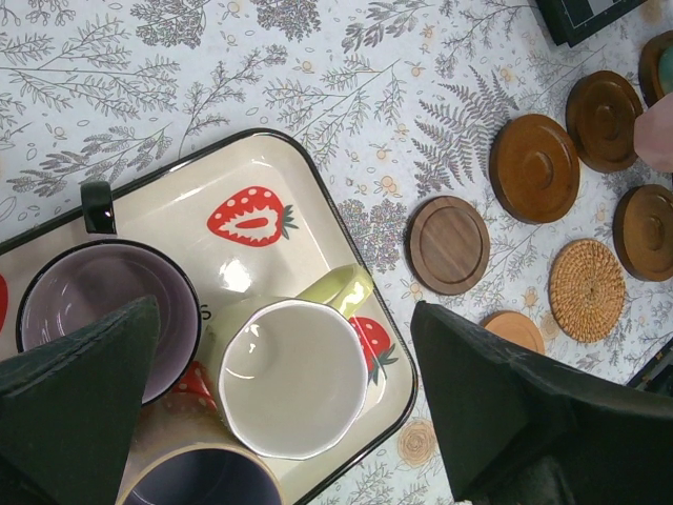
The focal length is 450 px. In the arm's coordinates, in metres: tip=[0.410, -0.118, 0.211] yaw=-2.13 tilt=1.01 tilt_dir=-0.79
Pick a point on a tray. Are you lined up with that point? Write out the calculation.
Tray: at (167, 204)
Going straight down, the gripper lands at: (198, 307)
Gap right in the picture ≈ -0.024 m
Gap up in the picture ≈ 0.074 m
Picture right, in the arm's axes = (cos(yaw), sin(yaw)) = (cos(-2.13), sin(-2.13)) = (-0.531, -0.848)
Picture up, in the arm's axes = (-sin(yaw), cos(yaw)) = (0.848, -0.531)
Move = gap right × picture right + gap up × picture up = -0.024 × (-0.531, -0.848) + 0.074 × (0.848, -0.531) = (0.075, -0.019) m
New position = tip + move = (0.410, -0.118) + (0.075, -0.019) = (0.485, -0.137) m
Distance to move = √(0.075² + (-0.019)²) = 0.077 m
Lined up (within 0.02 m)? 0.077 ≥ 0.02, so no
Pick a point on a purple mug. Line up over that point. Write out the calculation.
Purple mug: at (111, 270)
Going straight down, the gripper lands at: (198, 307)
Gap right in the picture ≈ -0.059 m
Gap up in the picture ≈ 0.025 m
Picture right, in the arm's axes = (cos(yaw), sin(yaw)) = (cos(-2.13), sin(-2.13)) = (-0.531, -0.848)
Picture up, in the arm's axes = (-sin(yaw), cos(yaw)) = (0.848, -0.531)
Move = gap right × picture right + gap up × picture up = -0.059 × (-0.531, -0.848) + 0.025 × (0.848, -0.531) = (0.053, 0.037) m
New position = tip + move = (0.410, -0.118) + (0.053, 0.037) = (0.463, -0.081) m
Distance to move = √(0.053² + 0.037²) = 0.065 m
Lined up already (within 0.02 m)? 0.065 ≥ 0.02, so no
